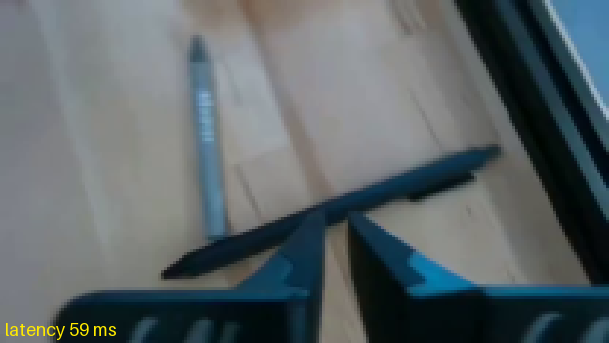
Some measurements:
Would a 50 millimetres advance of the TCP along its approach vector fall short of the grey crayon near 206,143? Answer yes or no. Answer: no
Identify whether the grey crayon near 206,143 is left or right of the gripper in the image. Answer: Confirmed: left.
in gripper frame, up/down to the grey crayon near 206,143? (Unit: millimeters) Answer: About 21 millimetres up.
